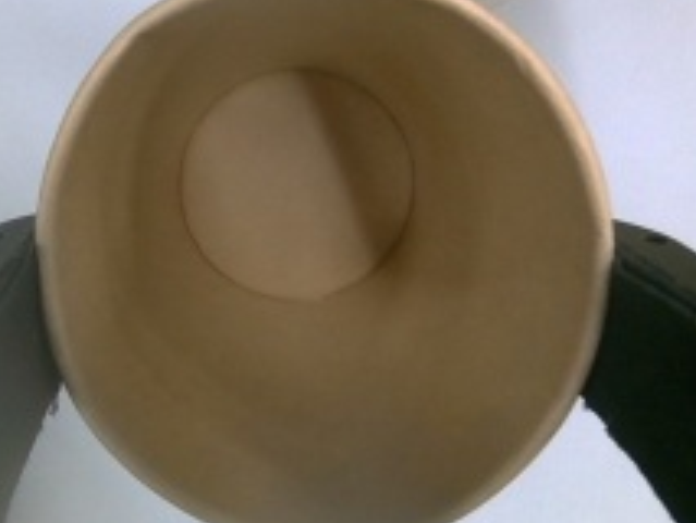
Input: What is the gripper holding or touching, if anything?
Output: The gripper is holding a brown paper cup between its two fingers.
Input: Distance, the surface at (31, 44) to the cup located at (325, 246) in centimeters? Number only.
Output: 24.6
Input: How far away does the cup located at (325, 246) sit from the point where this was shot in centimeters? Number only.
Output: 16.4
Input: If I'm looking through this camera, how far away is the surface at (240, 498) in centimeters? Number only.
Output: 8.5
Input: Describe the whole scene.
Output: The camera looks straight into an empty, round brown container that looks like a paper cup, with a shadow across part of its base. Dark gripper fingers are on its left and right sides. The background is a plain, pale surface.
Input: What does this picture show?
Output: It shows a view into an empty brown cup between two dark gripper fingers, against a pale background.
